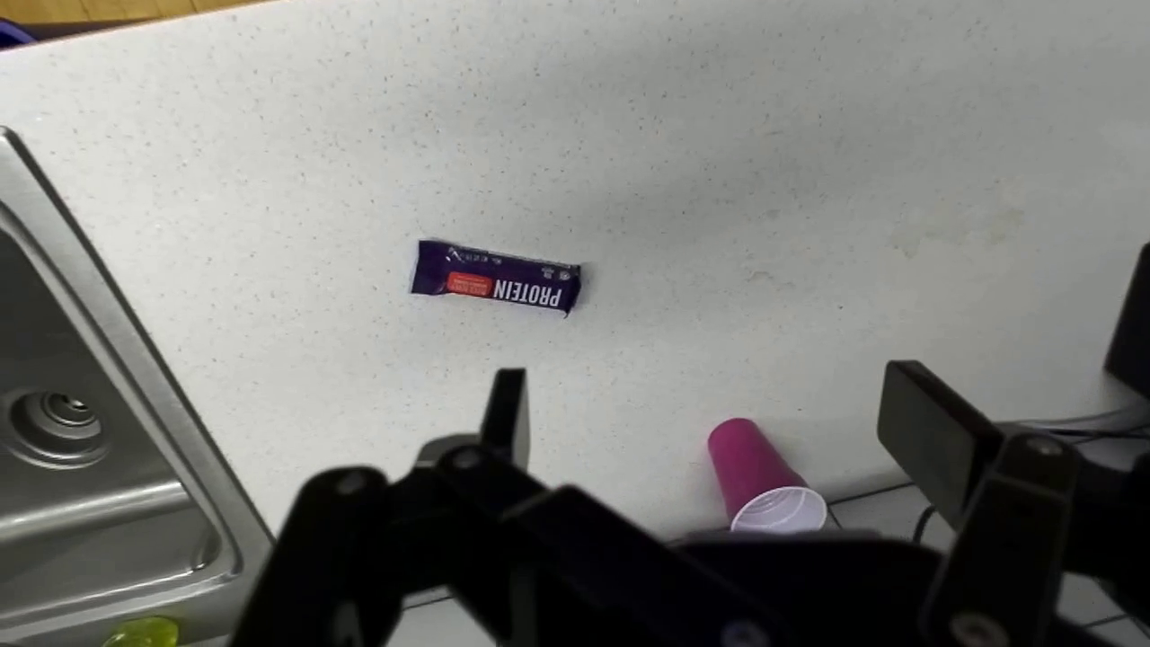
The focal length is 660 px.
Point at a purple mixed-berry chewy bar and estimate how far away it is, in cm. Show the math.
Position in the image: (456, 270)
Endpoints: (417, 266), (580, 286)
Apparent span = √((580 − 417)² + (286 − 266)²) = 164 px
Physical span ≈ 13.6 cm
Distance from the camera = focal length × physical span ÷ apparent span = 660 × 13.6 ÷ 164 = 54.7 cm
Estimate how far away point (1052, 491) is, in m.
0.095
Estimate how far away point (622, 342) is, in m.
0.617
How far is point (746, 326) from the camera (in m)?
0.632
